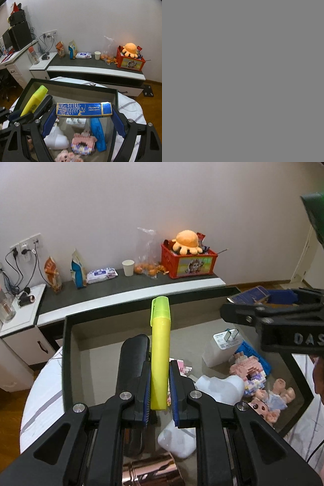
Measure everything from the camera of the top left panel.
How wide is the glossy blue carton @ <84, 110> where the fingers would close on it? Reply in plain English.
The real-world width of the glossy blue carton @ <84, 110> is close to 2.1 centimeters.
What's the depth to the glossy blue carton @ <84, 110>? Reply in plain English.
The glossy blue carton @ <84, 110> is at a depth of 10.0 centimeters.
